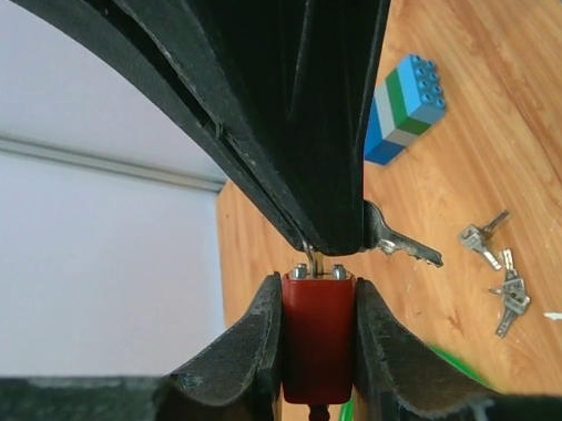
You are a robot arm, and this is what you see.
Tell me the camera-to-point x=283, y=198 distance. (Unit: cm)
11.7
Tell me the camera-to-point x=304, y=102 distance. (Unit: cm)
11.4
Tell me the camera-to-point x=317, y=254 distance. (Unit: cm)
12.4
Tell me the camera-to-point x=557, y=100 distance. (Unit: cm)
33.8
